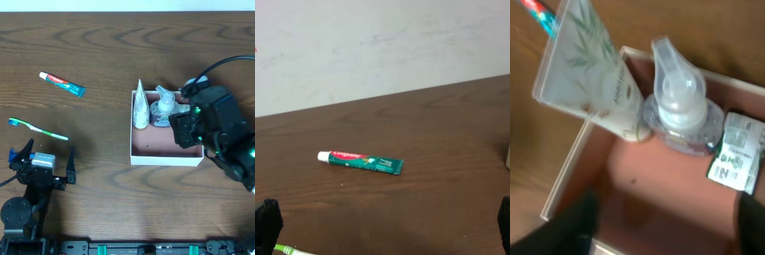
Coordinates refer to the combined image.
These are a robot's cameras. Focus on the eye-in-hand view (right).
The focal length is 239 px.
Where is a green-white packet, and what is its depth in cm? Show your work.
Pixel: (738, 152)
Opposite edges: (729, 187), (752, 118)
Size in pixels = √((752 - 729)² + (187 - 118)²) = 73 px
True size ≈ 8.5 cm
Distance from the camera = focal length × true size / size in pixels = 239 × 8.5 / 73 = 27.8 cm
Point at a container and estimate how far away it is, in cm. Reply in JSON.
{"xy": [669, 185], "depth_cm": 30.5}
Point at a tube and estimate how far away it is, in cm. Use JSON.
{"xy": [592, 71], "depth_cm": 15.7}
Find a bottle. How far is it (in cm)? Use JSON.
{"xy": [680, 107], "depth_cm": 18.1}
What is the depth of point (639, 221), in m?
0.297
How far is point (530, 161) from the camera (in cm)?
33.7
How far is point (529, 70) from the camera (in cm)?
38.0
